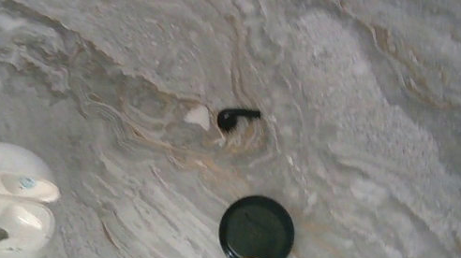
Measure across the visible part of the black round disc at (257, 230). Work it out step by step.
True span ≈ 4.8 cm
Edges: (219, 230), (293, 230)
Apparent span = 293 − 219 = 74 px
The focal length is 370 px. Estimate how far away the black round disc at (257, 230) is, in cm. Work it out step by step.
Depth = focal length × true span / apparent span = 370 × 4.8 / 74 = 24.0 cm
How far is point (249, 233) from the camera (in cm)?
23.5
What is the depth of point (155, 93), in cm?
30.2
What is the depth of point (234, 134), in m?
0.28
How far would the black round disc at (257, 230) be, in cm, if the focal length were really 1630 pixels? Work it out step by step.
Depth = focal length × true span / apparent span = 1630 × 4.8 / 74 = 105.7 cm
